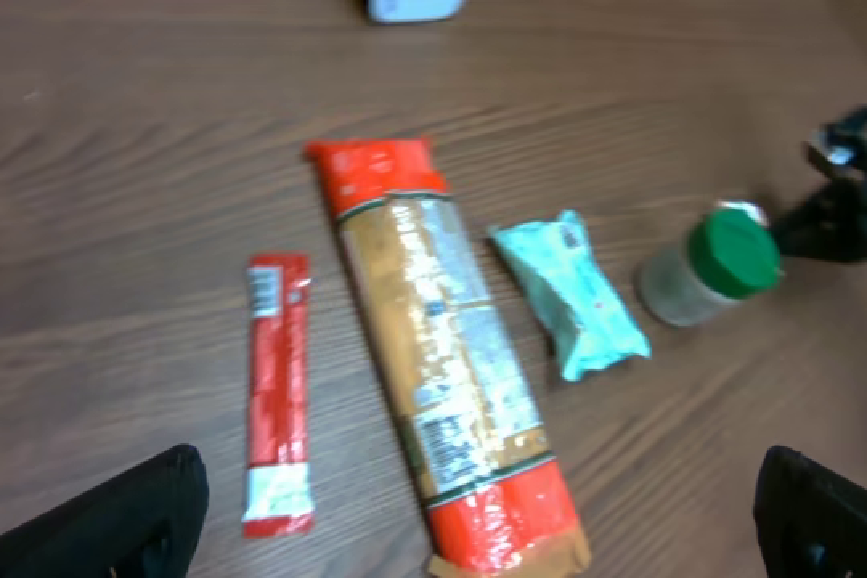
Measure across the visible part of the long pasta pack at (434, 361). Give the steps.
True size: about 8.1 cm
Endpoints: (382, 377), (509, 339)
Size in the image = sqrt((509 - 382)^2 + (377 - 339)^2) = 133 px
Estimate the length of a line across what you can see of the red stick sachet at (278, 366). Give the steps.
True size: about 15.7 cm
Endpoints: (278, 254), (278, 535)
Size in the image = 535 - 254 = 281 px
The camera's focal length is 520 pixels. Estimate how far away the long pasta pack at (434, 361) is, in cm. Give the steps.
Distance from the camera = focal length * true size / size in the image = 520 * 8.1 / 133 = 31.7 cm
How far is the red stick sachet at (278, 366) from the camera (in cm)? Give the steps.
Distance from the camera = focal length * true size / size in the image = 520 * 15.7 / 281 = 29.1 cm
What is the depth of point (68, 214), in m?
0.29
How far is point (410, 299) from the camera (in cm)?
31.4
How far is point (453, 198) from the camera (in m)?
0.40
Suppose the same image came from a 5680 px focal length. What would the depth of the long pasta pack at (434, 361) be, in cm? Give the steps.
Distance from the camera = focal length * true size / size in the image = 5680 * 8.1 / 133 = 345.9 cm
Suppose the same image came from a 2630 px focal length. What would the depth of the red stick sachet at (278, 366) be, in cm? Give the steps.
Distance from the camera = focal length * true size / size in the image = 2630 * 15.7 / 281 = 146.9 cm
